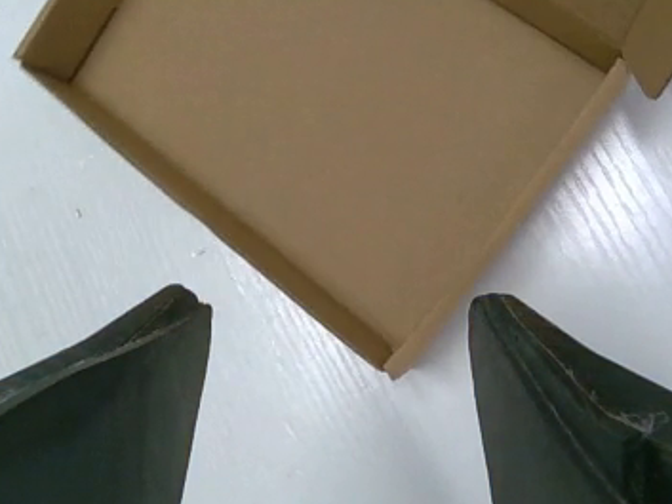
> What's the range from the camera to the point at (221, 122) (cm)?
It's 30.8 centimeters away.
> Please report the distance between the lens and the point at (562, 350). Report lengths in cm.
Estimated at 10.7 centimeters.
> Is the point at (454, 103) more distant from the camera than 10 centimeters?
Yes
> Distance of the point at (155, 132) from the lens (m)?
0.317 meters, roughly.
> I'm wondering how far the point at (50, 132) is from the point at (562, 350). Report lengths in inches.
Around 11.3 inches.
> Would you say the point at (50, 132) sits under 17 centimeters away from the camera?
No
